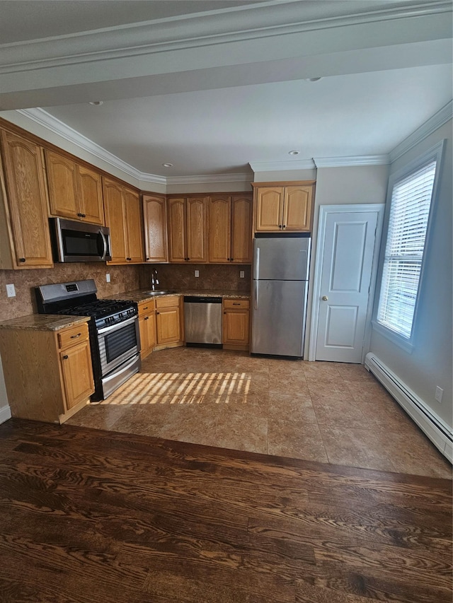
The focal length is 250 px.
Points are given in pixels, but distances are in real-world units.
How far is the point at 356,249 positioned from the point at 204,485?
10.2ft

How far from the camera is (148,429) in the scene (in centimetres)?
217

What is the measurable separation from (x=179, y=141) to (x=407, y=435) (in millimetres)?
3634

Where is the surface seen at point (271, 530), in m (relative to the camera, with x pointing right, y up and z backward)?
(0.25, -1.27, -1.36)

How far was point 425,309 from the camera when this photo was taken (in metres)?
2.20

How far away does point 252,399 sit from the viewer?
2.62 m

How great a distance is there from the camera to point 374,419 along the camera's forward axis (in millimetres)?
2293

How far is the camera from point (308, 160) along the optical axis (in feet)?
10.6

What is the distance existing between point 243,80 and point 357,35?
60 cm

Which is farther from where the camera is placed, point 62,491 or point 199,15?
point 62,491

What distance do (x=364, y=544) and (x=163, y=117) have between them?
3379 mm

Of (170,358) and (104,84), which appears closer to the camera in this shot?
(104,84)

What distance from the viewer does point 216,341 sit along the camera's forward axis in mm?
4035

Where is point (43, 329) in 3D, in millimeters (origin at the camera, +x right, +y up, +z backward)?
(-1543, -239, -2070)

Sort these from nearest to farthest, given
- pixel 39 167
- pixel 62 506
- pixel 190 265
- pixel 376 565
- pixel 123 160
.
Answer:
pixel 376 565
pixel 62 506
pixel 39 167
pixel 123 160
pixel 190 265

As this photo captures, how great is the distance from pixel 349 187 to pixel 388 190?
0.45 metres

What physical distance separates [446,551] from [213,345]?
3.20m

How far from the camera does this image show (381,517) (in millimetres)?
1428

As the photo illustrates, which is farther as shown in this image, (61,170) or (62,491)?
(61,170)

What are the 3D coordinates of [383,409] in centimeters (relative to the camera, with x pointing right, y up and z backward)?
(157, -108, -244)

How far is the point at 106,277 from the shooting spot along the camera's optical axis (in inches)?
141

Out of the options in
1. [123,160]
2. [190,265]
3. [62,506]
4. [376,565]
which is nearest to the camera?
[376,565]

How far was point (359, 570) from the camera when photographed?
118cm
